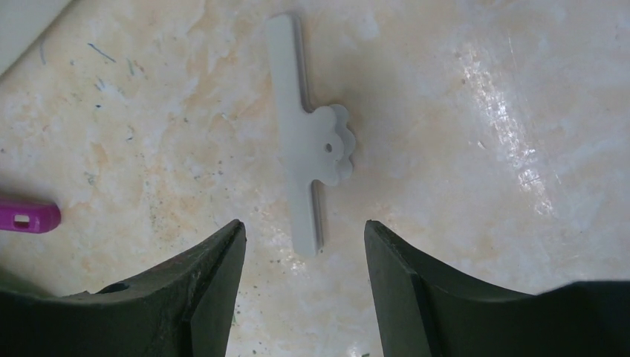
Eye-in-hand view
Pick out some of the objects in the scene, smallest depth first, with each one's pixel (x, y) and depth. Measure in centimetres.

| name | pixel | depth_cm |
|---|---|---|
| white object | [318, 144] | 18.5 |
| purple plastic handle | [15, 216] | 26.2 |

